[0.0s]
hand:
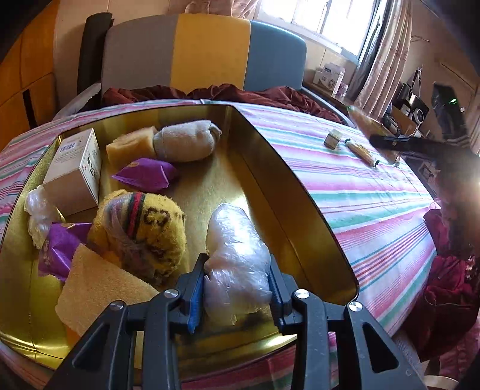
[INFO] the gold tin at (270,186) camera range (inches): 7.4
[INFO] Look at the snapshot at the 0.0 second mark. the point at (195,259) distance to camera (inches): 5.6
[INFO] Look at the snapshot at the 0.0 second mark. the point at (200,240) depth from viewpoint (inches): 6.1
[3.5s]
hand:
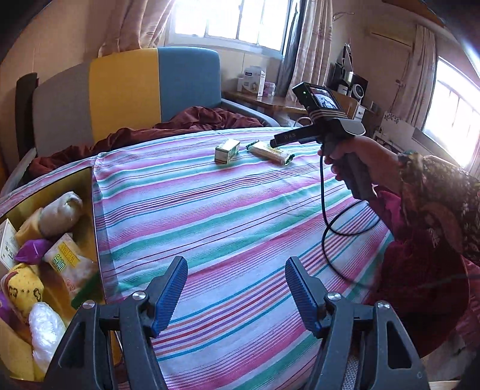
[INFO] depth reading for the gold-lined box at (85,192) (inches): 8.9
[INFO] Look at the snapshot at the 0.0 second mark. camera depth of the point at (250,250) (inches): 3.7
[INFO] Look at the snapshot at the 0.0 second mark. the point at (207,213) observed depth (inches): 6.9
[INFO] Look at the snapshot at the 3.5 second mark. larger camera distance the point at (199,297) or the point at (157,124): point at (157,124)
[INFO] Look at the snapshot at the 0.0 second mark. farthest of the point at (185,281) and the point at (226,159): point at (226,159)
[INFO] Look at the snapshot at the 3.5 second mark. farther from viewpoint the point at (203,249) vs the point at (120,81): point at (120,81)
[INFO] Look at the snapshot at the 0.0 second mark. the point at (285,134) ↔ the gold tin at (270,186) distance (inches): 8.0
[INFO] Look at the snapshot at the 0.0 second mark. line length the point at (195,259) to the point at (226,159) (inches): 5.5
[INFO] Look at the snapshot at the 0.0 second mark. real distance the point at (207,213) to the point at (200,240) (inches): 1.2
